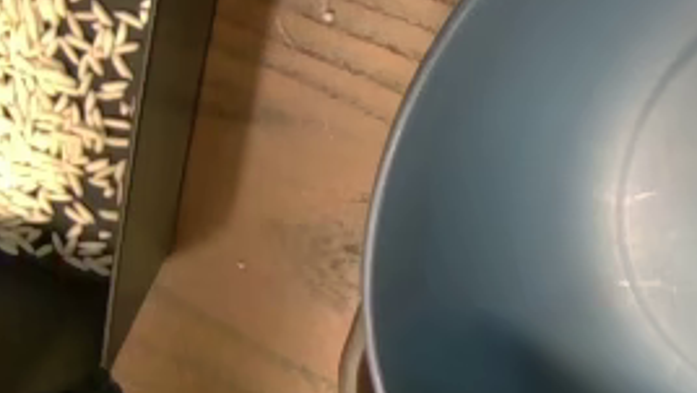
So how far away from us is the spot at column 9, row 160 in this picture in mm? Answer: 214
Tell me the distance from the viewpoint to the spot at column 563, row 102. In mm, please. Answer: 154
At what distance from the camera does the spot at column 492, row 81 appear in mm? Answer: 134
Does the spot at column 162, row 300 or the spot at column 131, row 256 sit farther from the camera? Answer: spot at column 162, row 300
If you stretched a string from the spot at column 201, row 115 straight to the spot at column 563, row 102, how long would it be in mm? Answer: 83
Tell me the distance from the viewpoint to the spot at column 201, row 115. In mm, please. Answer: 196
